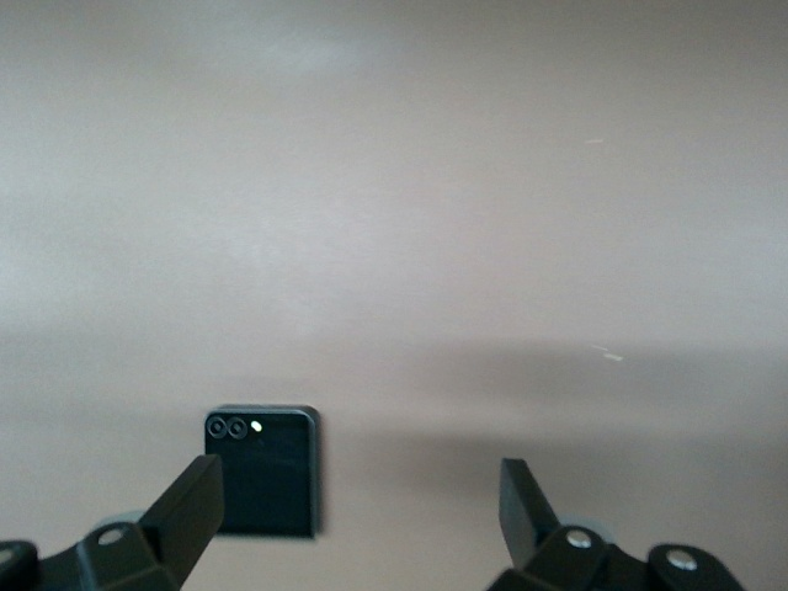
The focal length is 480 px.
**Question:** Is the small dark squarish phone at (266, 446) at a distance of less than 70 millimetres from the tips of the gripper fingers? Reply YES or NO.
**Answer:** NO

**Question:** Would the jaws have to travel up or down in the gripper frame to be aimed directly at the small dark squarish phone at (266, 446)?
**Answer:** down

